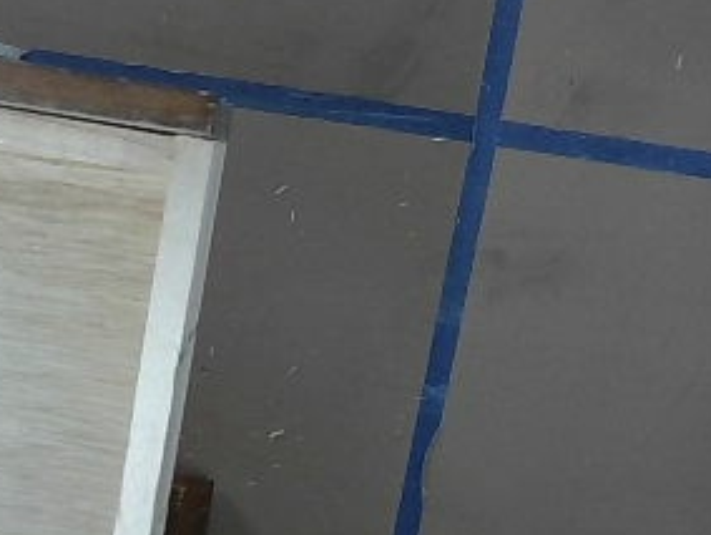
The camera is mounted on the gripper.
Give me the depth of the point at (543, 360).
0.463 meters.
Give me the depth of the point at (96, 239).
0.324 meters.
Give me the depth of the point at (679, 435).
0.472 meters.
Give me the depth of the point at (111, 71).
0.434 meters.
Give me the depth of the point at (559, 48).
0.441 meters.
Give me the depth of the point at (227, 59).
0.435 meters.
